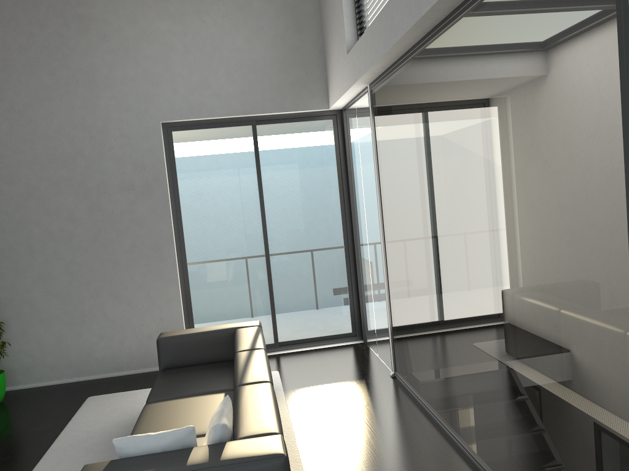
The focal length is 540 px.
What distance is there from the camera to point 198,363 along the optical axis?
476 centimetres

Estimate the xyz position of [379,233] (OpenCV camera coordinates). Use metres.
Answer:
(0.61, -0.02, 5.14)

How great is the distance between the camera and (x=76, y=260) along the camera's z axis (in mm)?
5825

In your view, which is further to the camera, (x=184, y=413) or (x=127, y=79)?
(x=127, y=79)

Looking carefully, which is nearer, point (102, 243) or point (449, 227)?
point (449, 227)

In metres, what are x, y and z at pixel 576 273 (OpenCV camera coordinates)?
(1.03, 0.15, 2.14)

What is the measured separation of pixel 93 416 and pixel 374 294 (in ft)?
9.39

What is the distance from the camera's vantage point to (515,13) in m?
2.38

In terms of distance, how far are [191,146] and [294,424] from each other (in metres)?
3.27

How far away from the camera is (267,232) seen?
6.22 metres

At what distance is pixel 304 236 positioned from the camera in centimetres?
629

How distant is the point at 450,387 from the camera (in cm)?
367

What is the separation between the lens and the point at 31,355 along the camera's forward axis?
582cm

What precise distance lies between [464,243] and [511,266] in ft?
1.81

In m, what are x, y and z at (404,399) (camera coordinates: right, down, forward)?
(0.75, 1.36, 4.52)

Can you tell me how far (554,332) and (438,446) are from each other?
1.67 meters

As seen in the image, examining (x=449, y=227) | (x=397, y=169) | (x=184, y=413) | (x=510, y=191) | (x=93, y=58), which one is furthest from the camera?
(x=93, y=58)

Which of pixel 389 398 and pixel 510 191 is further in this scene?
pixel 389 398

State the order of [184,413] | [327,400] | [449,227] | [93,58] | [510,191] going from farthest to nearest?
[93,58] > [327,400] > [184,413] > [449,227] > [510,191]

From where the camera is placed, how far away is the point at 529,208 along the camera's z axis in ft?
7.98

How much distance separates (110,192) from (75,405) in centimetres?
218

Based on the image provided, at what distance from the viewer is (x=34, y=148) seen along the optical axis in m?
5.70

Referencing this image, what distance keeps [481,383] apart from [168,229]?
3.89m
